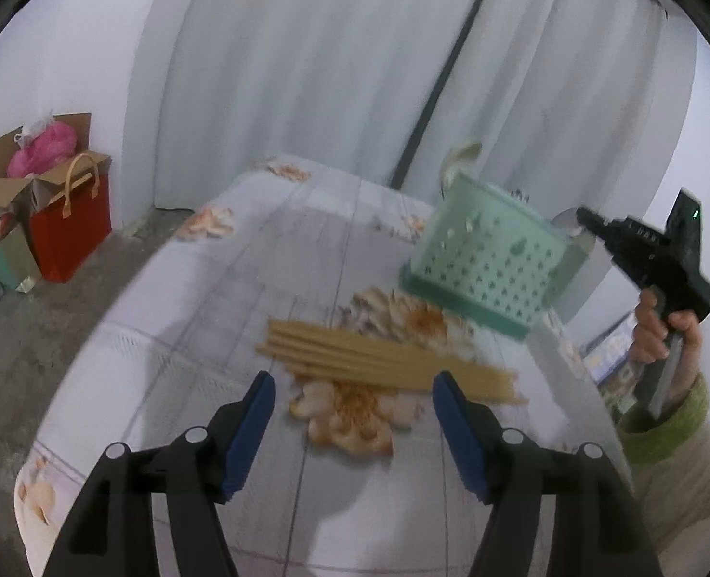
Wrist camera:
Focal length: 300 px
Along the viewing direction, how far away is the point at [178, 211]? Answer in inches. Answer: 44.3
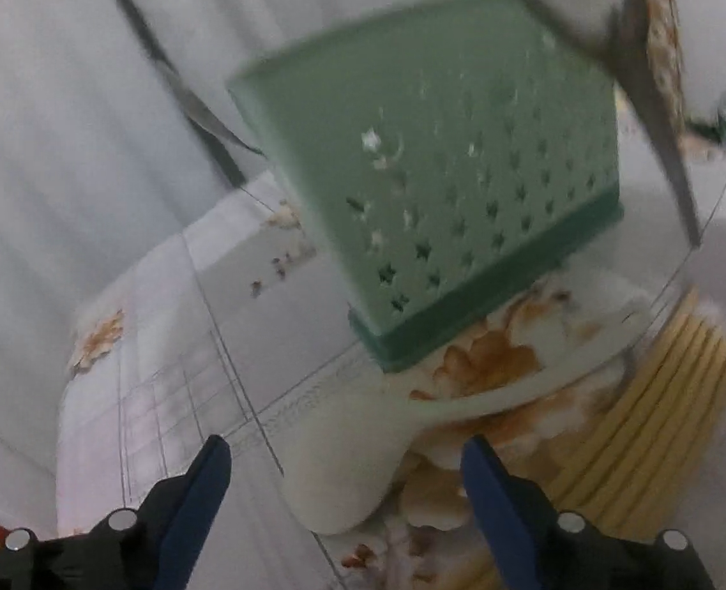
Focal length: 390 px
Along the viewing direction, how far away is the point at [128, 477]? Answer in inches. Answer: 6.9
